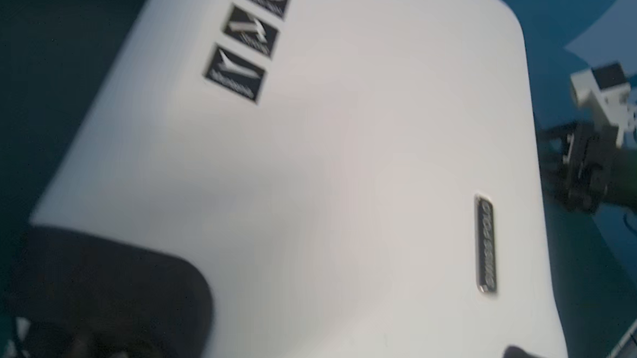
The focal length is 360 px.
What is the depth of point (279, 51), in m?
0.198
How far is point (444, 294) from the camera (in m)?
0.199
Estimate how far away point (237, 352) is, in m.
0.145
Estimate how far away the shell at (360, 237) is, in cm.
20.4
